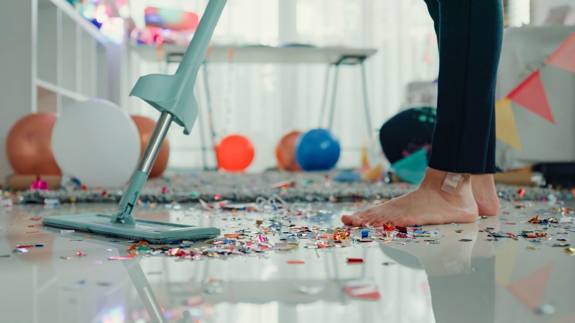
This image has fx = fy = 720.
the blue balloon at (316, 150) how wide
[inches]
8.4 in
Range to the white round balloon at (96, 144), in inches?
86.7 in
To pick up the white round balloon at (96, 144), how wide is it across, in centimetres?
25.4 cm
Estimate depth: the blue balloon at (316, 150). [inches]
135.5 in
